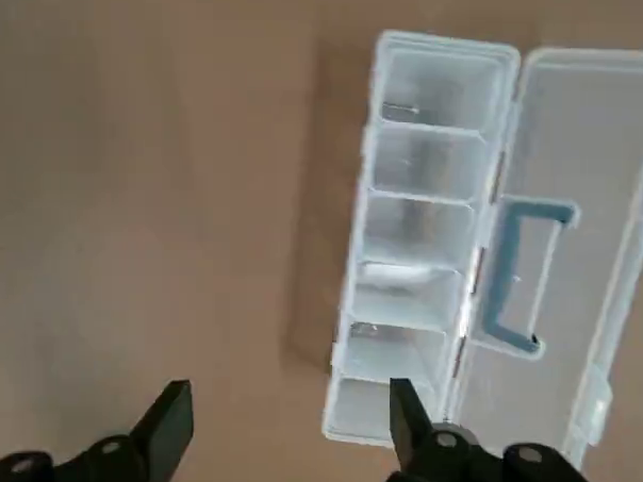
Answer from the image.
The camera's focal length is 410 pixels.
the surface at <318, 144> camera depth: 43cm
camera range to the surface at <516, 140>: 35cm
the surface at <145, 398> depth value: 49cm
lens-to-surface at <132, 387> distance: 49cm
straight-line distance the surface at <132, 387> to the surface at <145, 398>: 2cm
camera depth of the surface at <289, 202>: 44cm
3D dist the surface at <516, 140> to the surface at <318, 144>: 18cm
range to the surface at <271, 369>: 48cm
